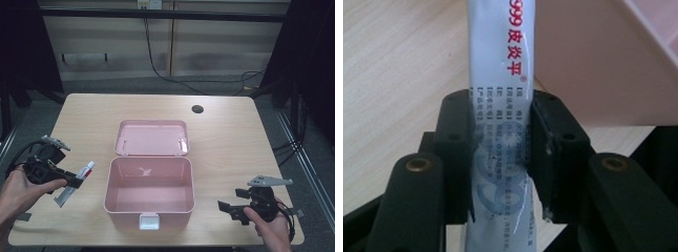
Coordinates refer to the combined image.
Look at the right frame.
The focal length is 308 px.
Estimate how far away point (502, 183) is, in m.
0.097
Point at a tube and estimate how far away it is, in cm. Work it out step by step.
Location: (502, 102)
Edge pixels: (469, 96), (531, 96)
Apparent span = 531 − 469 = 62 px
True span ≈ 2.0 cm
Depth = focal length × true span / apparent span = 308 × 2.0 / 62 = 9.9 cm
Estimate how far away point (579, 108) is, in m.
0.222
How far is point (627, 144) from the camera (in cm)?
26.3
